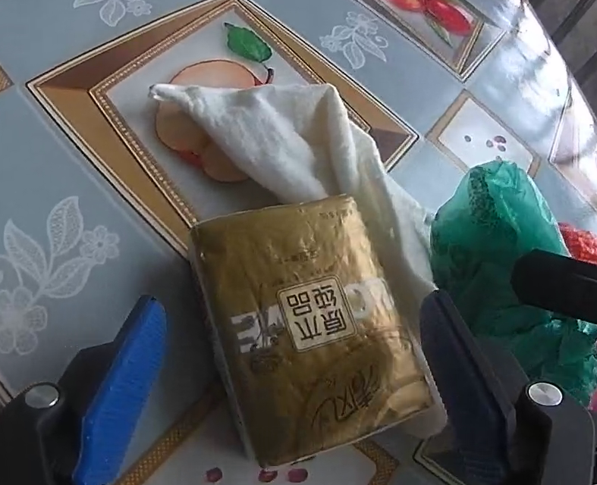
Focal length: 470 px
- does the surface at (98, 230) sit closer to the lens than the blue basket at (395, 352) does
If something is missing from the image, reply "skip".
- skip
- Going by depth from the camera, is the surface at (31, 117) the nearer one relative to the surface at (558, 259)?
- no
- Find the white crumpled tissue and give the pixel. If something is missing from the image, reply "skip".
- (284, 138)
- Find the gold tissue pack. Give the pixel, then the depth in millimetres. If something is missing from the image, reply "skip".
- (314, 335), 128 millimeters
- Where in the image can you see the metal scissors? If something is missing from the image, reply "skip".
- skip
